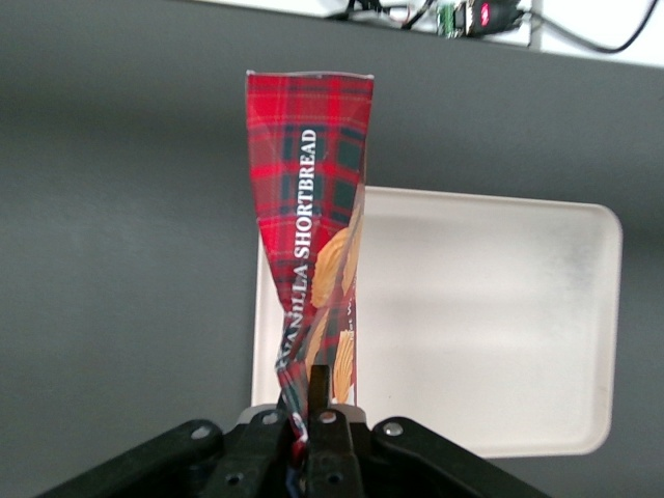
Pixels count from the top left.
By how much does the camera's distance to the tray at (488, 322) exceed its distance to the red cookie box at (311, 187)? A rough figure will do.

I'd say 12 inches.

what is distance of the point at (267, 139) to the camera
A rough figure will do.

5 inches.

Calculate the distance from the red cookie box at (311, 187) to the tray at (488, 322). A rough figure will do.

14 inches

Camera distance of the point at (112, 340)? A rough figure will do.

14 inches, roughly.

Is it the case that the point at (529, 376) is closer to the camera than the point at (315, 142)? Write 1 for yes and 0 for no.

0

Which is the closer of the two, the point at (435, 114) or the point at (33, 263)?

The point at (33, 263).

